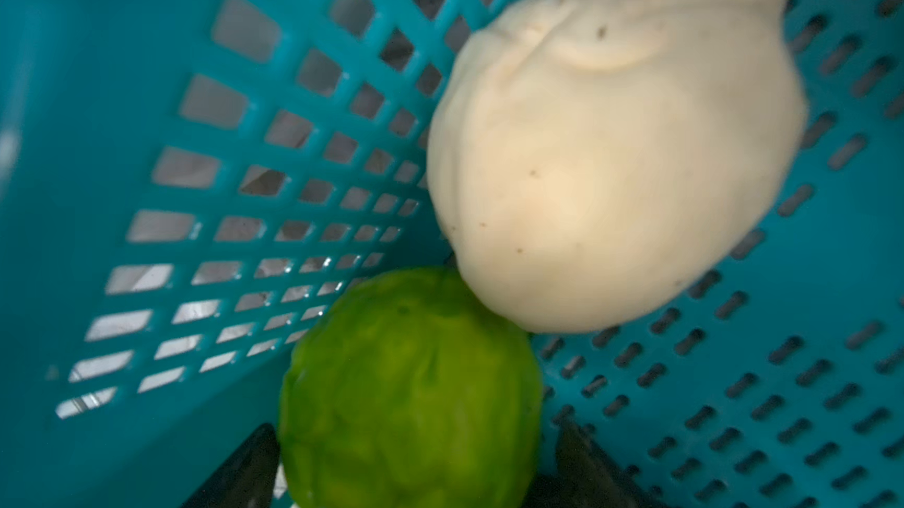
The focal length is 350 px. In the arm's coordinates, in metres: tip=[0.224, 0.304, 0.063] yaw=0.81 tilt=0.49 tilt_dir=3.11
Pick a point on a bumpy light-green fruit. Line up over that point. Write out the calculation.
Bumpy light-green fruit: pixel (410, 396)
Where the gripper would land: (415, 440)
Offset right in the image ~ 0.005 m
Offset up in the image ~ 0.020 m
Image right, in the arm's axes = (cos(yaw), sin(yaw)) = (cos(0.81), sin(0.81)) = (0.689, 0.724)
Image up, in the arm's axes = (-sin(yaw), cos(yaw)) = (-0.724, 0.689)
Move = offset right * image right + offset up * image up = 0.005 * (0.689, 0.724) + 0.020 * (-0.724, 0.689) = (-0.011, 0.017) m
New position = tip + move = (0.224, 0.304) + (-0.011, 0.017) = (0.213, 0.321) m
Length of the move = sqrt((-0.011)**2 + 0.017**2) = 0.02025 m
Lined up already (within 0.02 m)? 0.02025 >= 0.02, so no
